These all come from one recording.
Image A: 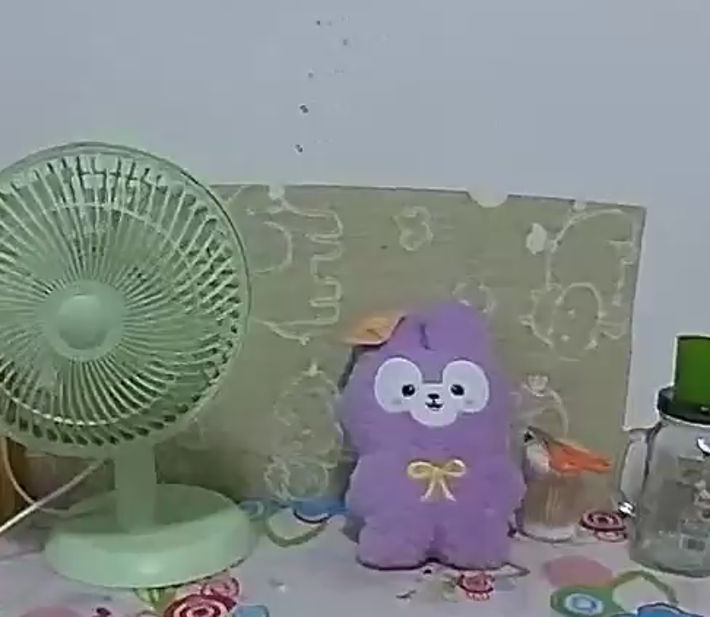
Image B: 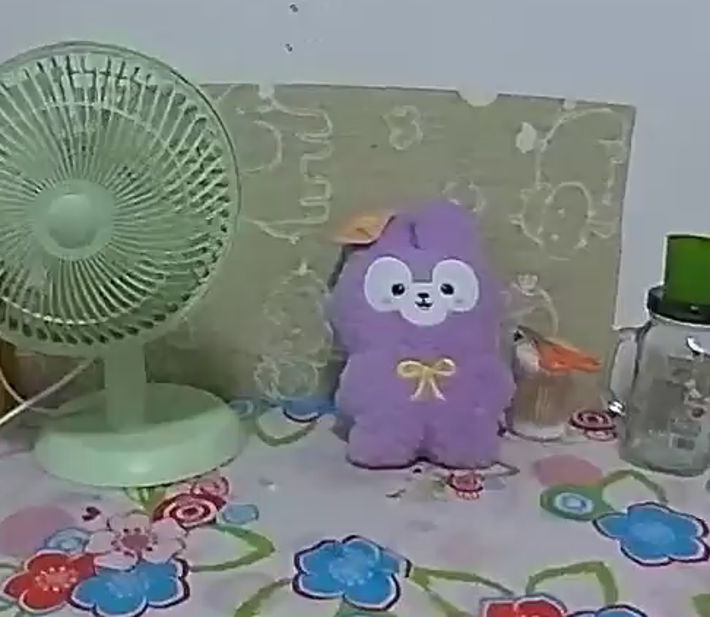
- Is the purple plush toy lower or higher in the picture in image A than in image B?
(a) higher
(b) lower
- (b)
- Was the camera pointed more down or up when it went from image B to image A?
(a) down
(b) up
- (b)
